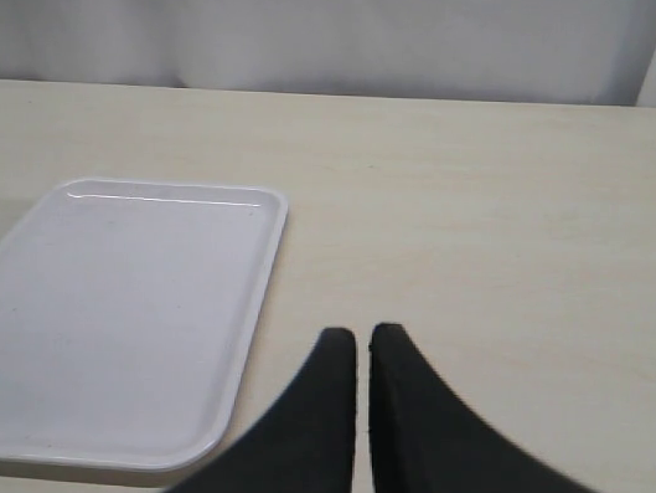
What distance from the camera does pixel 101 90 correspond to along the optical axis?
0.70m

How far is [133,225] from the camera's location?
486mm

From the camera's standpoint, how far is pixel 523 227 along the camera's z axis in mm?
493

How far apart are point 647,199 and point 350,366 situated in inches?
20.19

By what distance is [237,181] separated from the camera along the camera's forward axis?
546mm

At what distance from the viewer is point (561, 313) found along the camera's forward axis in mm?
414

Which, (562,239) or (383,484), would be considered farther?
(562,239)

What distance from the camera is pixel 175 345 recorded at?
38.6cm

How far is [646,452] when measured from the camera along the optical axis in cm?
33.0

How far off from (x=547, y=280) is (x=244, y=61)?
437mm

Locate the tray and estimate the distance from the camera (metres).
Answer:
(107,327), 0.398 metres

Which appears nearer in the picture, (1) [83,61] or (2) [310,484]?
(2) [310,484]

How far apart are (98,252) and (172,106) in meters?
0.27

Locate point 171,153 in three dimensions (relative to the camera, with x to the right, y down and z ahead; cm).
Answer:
(-14.9, -8.9, 58.7)

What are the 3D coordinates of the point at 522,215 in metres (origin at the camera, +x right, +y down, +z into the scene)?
(0.162, -0.026, 0.507)

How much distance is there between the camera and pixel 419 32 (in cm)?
67.3

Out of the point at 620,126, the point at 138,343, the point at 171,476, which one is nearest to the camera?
the point at 171,476

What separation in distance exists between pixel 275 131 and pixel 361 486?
0.40 metres
